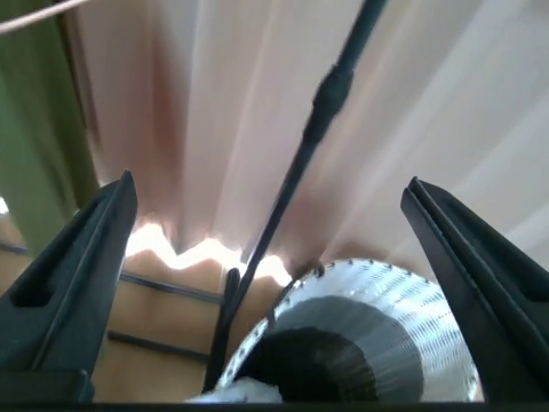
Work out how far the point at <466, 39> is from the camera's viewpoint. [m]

0.602 m

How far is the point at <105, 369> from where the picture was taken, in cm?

82.9 cm

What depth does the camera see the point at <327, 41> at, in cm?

58.8 cm

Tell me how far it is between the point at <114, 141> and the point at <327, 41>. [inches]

17.7 in

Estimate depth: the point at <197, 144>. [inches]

29.5 in

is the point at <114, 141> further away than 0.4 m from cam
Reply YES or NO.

YES

